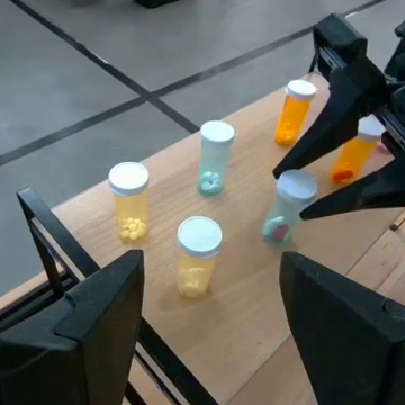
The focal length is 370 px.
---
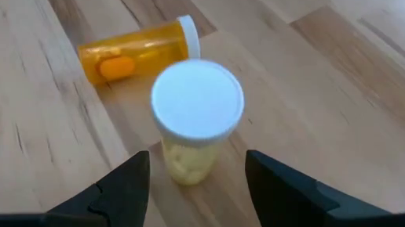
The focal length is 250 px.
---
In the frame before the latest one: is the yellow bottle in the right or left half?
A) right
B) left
A)
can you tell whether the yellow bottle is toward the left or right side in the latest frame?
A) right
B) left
B)
